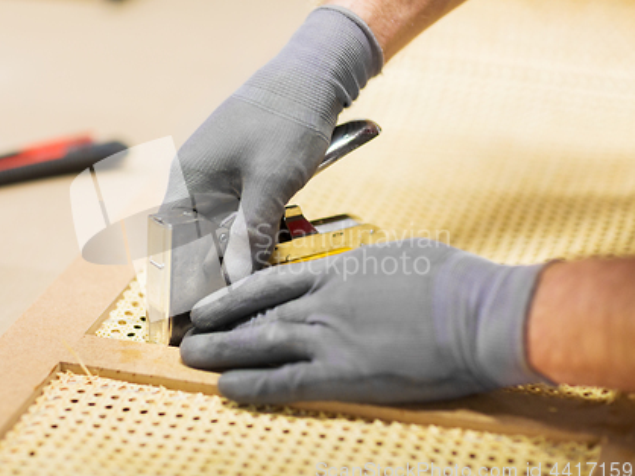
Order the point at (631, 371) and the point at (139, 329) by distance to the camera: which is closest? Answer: point at (631, 371)
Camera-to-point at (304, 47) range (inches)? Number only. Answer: 26.2
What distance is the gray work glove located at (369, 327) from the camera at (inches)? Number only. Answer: 19.5
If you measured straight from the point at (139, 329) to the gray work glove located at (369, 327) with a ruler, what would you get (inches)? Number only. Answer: 7.5
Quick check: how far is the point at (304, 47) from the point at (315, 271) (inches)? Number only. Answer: 8.7
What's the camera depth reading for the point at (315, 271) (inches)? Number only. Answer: 20.9
